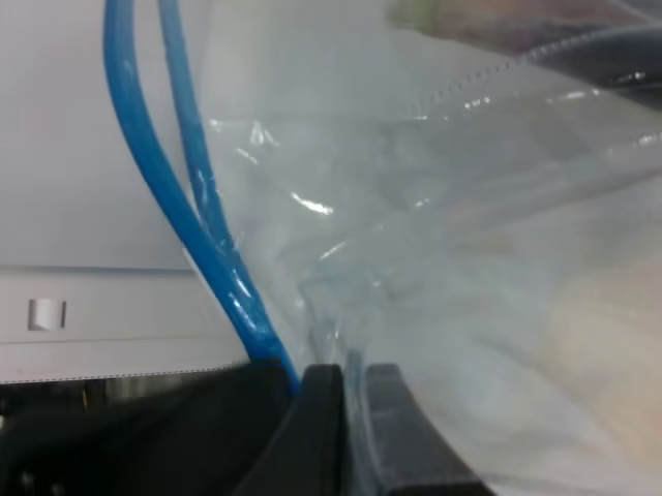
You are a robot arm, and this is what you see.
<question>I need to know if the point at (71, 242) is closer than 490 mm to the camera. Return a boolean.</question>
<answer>false</answer>
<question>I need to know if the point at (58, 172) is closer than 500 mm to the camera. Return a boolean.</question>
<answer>false</answer>
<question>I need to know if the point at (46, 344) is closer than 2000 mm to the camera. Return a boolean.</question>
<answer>true</answer>
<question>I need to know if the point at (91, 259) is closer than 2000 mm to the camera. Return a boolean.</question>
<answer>true</answer>
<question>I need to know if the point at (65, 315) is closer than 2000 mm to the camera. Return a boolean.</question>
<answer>true</answer>
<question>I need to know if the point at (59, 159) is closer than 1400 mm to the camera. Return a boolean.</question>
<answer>true</answer>
